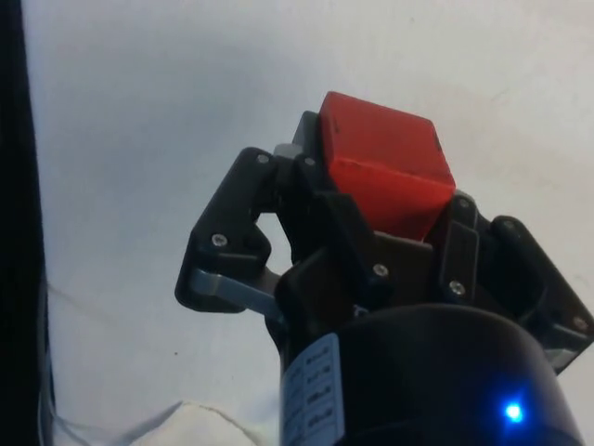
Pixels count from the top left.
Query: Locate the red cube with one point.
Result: (385, 173)
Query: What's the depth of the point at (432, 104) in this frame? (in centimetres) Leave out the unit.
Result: 38.5
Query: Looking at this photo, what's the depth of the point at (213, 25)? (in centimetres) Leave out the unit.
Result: 34.9
